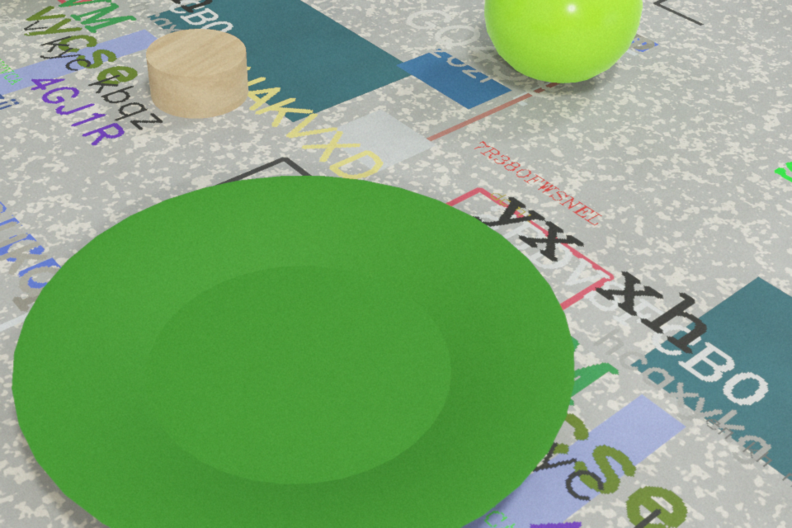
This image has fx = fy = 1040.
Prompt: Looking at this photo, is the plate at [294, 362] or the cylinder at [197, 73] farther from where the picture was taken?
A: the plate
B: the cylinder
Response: B

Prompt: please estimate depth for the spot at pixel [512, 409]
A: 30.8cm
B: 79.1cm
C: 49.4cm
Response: A

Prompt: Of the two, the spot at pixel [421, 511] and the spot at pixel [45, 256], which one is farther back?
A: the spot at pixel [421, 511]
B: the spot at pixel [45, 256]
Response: B

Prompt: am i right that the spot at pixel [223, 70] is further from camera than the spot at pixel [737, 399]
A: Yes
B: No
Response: A

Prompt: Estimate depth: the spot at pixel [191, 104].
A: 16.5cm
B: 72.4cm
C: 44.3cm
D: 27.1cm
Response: C

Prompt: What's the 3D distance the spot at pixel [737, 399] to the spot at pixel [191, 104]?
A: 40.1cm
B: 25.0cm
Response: B

